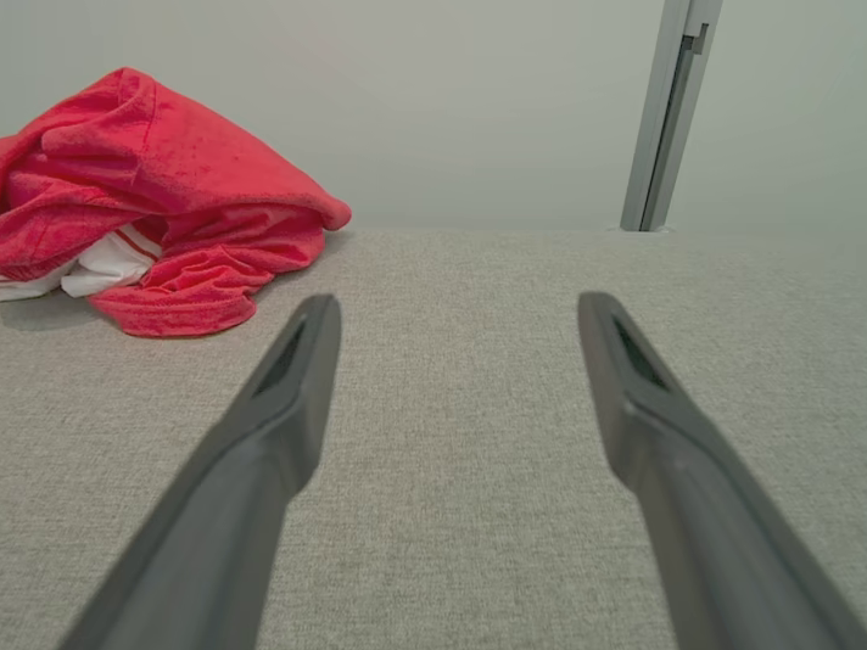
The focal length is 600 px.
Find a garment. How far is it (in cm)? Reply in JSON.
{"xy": [146, 203], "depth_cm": 32.1}
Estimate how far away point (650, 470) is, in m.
0.074
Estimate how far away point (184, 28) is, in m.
0.660
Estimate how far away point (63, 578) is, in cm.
20.2
